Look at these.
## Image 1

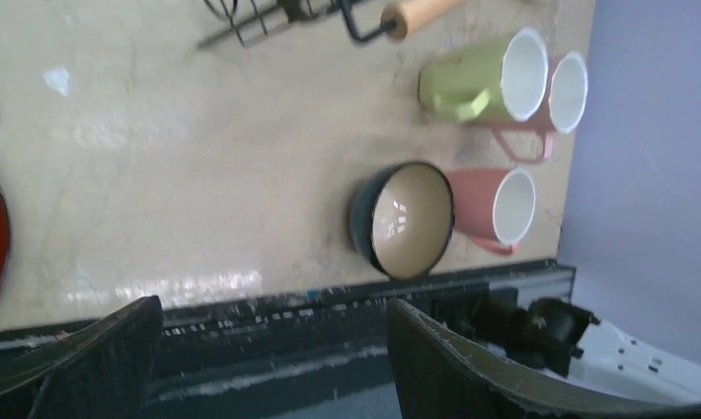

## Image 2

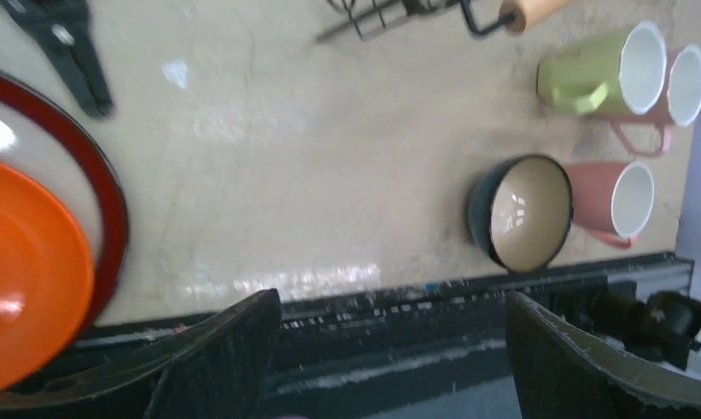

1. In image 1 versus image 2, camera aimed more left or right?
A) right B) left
A
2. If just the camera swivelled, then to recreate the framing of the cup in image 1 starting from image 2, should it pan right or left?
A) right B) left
A
